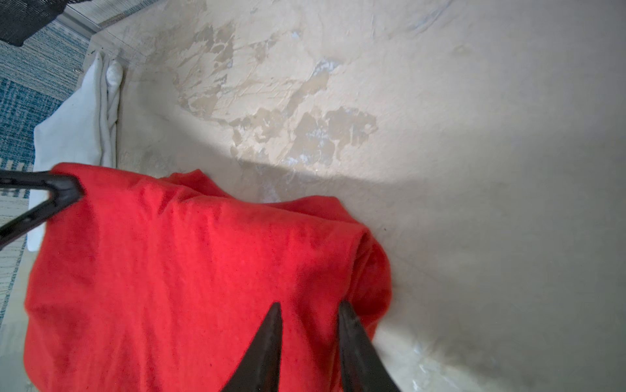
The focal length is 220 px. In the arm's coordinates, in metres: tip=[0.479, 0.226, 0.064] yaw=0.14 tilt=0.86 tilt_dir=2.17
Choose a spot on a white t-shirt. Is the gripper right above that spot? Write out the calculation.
White t-shirt: pixel (74, 135)
Where the gripper would land: (315, 315)
Error right in the image ≈ -0.391 m
Error up in the image ≈ 0.190 m
Image right, in the arm's axes = (cos(yaw), sin(yaw)) = (cos(0.14), sin(0.14)) = (0.990, 0.140)
Image up, in the arm's axes = (-sin(yaw), cos(yaw)) = (-0.140, 0.990)
Move = error right × image right + error up × image up = -0.391 × (0.990, 0.140) + 0.190 × (-0.140, 0.990) = (-0.414, 0.133) m
Target = tip + move = (0.479, 0.226) + (-0.414, 0.133) = (0.065, 0.359) m
Distance to move = √((-0.414)² + 0.133²) = 0.435 m
Lined up (within 0.02 m)? 0.435 ≥ 0.02, so no
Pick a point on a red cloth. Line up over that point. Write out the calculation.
Red cloth: pixel (186, 272)
Where the gripper would land: (315, 315)
Error right in the image ≈ -0.100 m
Error up in the image ≈ 0.016 m
Image right, in the arm's axes = (cos(yaw), sin(yaw)) = (cos(0.14), sin(0.14)) = (0.990, 0.140)
Image up, in the arm's axes = (-sin(yaw), cos(yaw)) = (-0.140, 0.990)
Move = error right × image right + error up × image up = -0.100 × (0.990, 0.140) + 0.016 × (-0.140, 0.990) = (-0.101, 0.002) m
Target = tip + move = (0.479, 0.226) + (-0.101, 0.002) = (0.378, 0.228) m
Distance to move = √((-0.101)² + 0.002²) = 0.101 m
Lined up before moving (within 0.02 m)? 0.101 ≥ 0.02, so no
